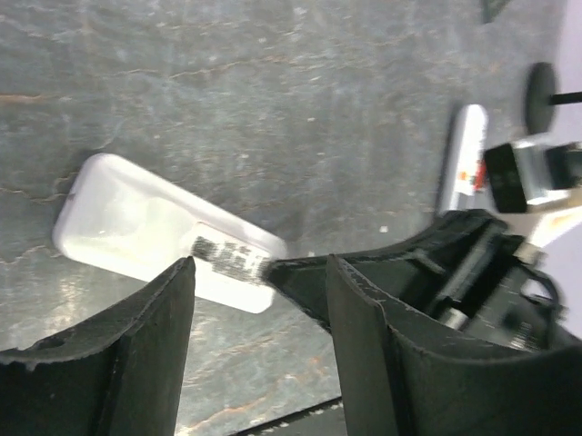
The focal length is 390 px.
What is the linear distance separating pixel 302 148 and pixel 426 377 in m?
0.22

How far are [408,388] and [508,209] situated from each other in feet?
0.68

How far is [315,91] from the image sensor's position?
10.75 inches

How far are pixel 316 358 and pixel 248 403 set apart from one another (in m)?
0.07

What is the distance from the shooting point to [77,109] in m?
0.17

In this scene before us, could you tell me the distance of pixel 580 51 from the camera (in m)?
0.72

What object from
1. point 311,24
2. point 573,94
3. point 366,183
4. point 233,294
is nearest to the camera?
point 233,294

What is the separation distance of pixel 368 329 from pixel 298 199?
187 millimetres

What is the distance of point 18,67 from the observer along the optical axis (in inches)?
5.83

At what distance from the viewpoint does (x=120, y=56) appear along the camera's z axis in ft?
0.58

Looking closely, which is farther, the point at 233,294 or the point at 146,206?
the point at 233,294

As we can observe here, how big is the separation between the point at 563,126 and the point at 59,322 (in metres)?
0.84

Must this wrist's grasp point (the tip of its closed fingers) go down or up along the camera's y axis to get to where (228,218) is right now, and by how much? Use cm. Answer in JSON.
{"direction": "up", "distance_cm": 1.9}

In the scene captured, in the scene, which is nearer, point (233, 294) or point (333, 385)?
point (233, 294)

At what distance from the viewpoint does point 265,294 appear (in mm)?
235

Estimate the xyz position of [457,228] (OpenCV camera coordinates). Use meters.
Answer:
(0.087, 0.005, 0.211)

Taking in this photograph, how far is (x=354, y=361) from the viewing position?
0.352 feet

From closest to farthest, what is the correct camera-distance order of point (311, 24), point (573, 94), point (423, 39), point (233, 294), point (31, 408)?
point (31, 408) < point (233, 294) < point (311, 24) < point (423, 39) < point (573, 94)

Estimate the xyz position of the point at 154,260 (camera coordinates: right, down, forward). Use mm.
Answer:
(-65, 20, 181)

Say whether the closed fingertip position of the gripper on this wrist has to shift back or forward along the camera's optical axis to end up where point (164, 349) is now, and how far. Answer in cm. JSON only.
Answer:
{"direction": "back", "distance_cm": 4.8}

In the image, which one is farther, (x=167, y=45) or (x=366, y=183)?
(x=366, y=183)

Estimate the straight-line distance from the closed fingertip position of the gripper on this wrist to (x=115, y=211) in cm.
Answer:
7.3

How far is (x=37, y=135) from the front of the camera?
0.16 m

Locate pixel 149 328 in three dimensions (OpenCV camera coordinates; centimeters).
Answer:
(-3.3, 2.6, 8.8)

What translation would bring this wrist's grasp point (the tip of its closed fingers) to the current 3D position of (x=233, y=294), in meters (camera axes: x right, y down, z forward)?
(-0.020, 0.023, 0.067)

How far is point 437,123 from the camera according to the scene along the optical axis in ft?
1.35

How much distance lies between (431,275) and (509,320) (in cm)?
4.2
